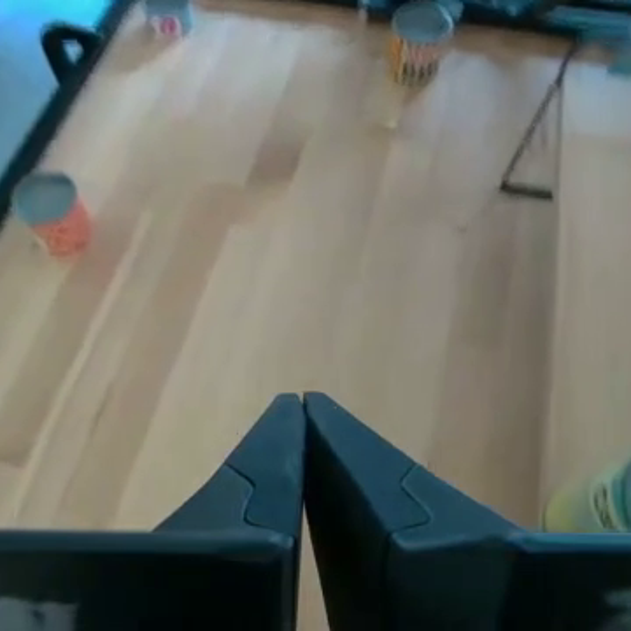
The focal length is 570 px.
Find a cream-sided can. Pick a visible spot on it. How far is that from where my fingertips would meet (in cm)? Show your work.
Where the fingertips would meet: at (296, 420), depth ≈ 11.0 cm
Cream-sided can: at (423, 25), depth ≈ 62.7 cm
Ahead = object depth − fingertip depth = 62.7 − 11.0 = 51.7 cm
Right of the fingertips ≈ 19.0 cm
Down from the fingertips ≈ -34.8 cm
Total distance = √(ahead² + right² + down²) = √(51.7² + 19.0² + (-34.8)²) = 65.2 cm
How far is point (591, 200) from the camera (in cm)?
39.5
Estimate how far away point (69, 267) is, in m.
0.584
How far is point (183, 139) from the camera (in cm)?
65.0
